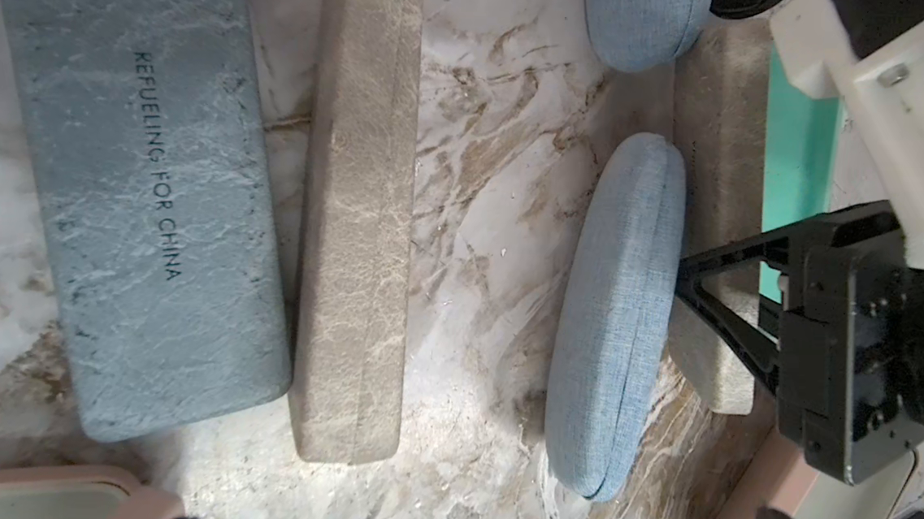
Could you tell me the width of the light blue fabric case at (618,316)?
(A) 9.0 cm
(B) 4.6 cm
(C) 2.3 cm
(B) 4.6 cm
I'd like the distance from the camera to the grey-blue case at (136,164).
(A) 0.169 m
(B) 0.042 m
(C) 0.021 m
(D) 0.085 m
(A) 0.169 m
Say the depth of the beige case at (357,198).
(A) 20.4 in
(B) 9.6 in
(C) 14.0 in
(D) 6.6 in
(D) 6.6 in
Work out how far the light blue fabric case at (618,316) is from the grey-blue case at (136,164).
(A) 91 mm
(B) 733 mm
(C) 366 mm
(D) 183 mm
(D) 183 mm
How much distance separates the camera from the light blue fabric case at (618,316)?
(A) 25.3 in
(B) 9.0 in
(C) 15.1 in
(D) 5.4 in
(B) 9.0 in
